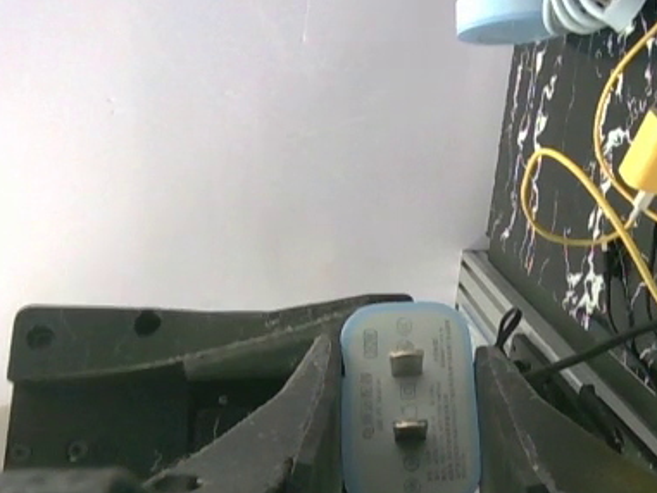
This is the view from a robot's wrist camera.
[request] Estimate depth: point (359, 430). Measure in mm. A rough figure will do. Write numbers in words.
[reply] One hundred thirty-four millimetres.
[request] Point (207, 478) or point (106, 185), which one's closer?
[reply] Point (207, 478).
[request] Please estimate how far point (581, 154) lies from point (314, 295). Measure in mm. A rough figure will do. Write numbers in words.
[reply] Four hundred millimetres.
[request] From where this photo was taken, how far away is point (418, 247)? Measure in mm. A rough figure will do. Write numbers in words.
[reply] Eight hundred twenty-four millimetres.
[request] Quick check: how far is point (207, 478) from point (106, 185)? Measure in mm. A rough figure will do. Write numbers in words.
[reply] Seven hundred thirty-five millimetres.
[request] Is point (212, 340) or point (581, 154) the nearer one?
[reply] Point (212, 340).
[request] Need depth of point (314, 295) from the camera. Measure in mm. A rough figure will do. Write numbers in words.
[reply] Eight hundred thirty-six millimetres.
